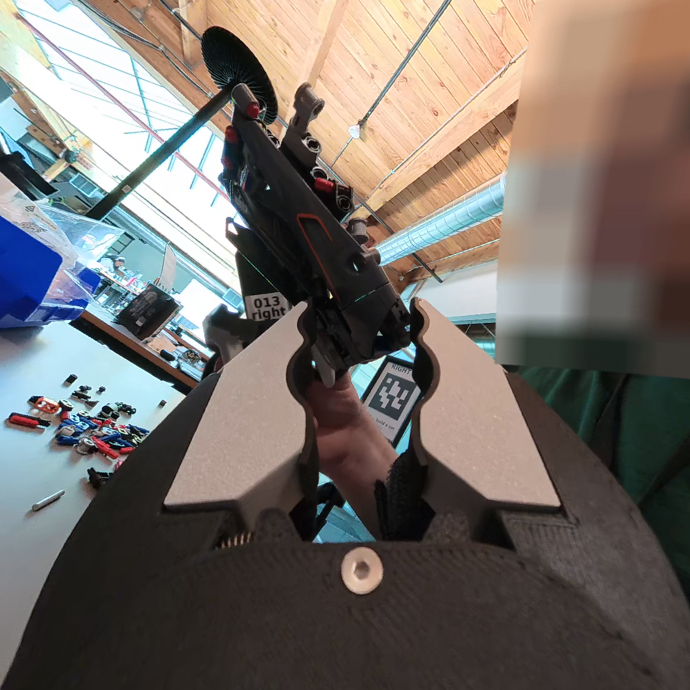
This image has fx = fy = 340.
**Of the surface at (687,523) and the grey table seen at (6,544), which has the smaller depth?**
grey table seen at (6,544)

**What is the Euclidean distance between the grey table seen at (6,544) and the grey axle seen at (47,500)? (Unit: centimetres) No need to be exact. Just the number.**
4

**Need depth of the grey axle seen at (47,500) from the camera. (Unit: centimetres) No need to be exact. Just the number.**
19

